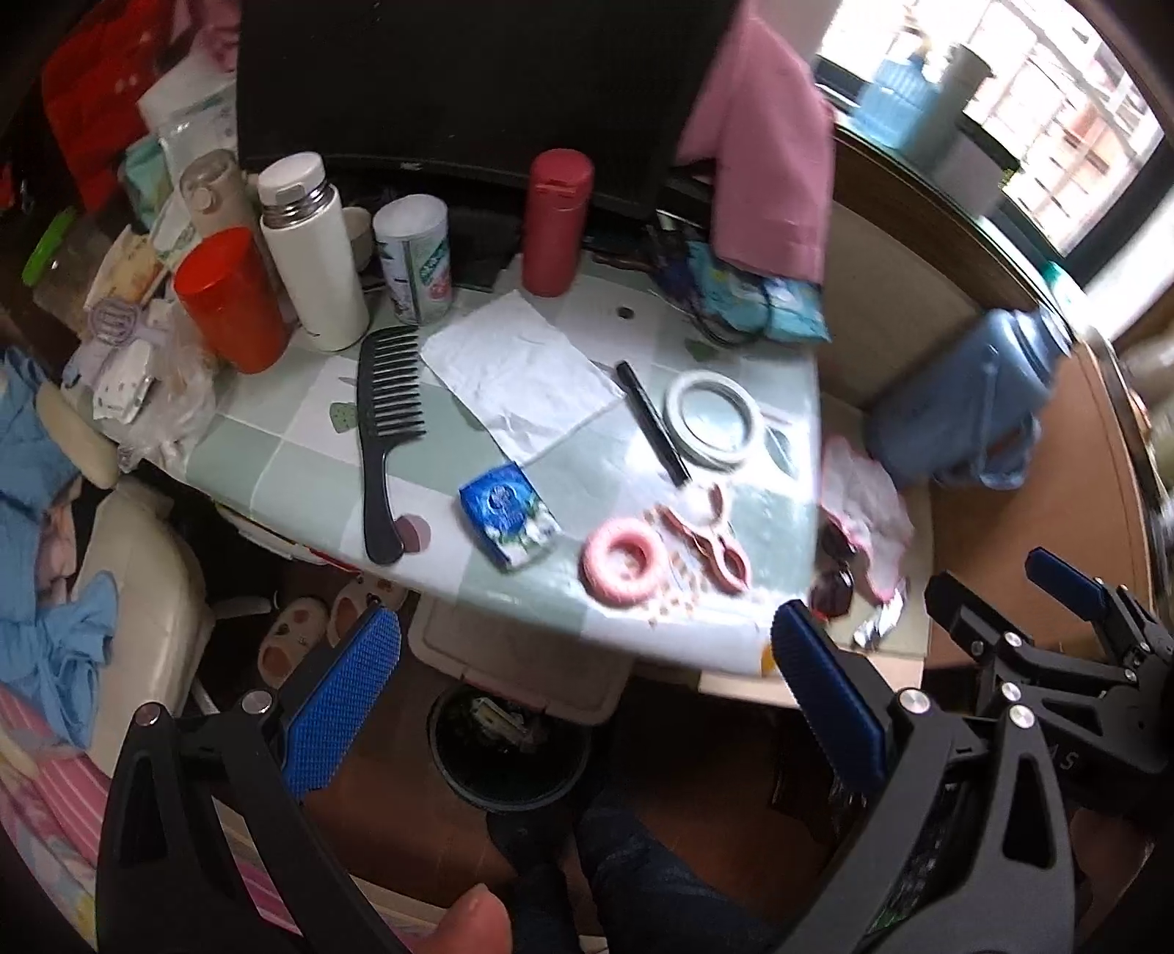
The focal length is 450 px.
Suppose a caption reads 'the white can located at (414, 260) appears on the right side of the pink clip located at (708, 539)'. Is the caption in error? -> Yes
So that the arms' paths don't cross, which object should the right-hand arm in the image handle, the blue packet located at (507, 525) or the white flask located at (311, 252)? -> The blue packet
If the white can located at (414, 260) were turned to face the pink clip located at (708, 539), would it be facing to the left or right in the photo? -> Right
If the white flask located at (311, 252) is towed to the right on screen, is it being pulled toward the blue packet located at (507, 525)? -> Yes
